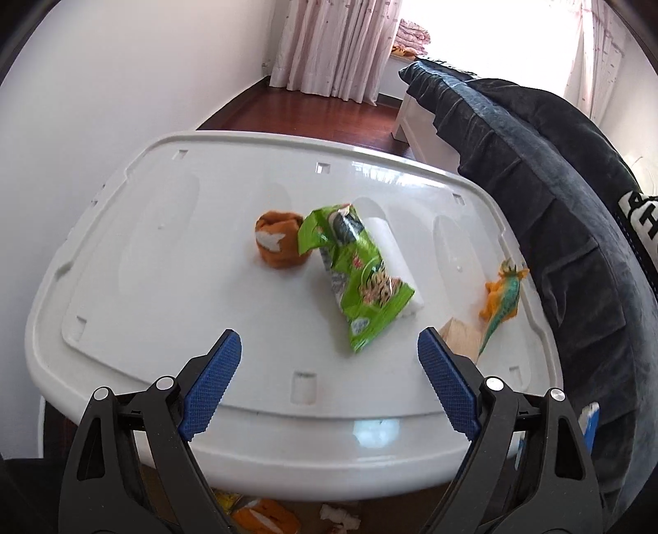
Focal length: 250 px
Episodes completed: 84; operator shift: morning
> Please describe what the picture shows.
The picture shows a white plastic table holding several small items, with a two-jawed gripper in the foreground, a bed with dark covers to the right and a bright curtained window behind.
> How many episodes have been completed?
84 episodes
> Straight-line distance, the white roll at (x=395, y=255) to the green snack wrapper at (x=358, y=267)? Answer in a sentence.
It comes to 90 mm.
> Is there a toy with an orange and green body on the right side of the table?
Yes, an orange and green toy is on the right side of the table.
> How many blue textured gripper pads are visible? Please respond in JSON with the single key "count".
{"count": 2}
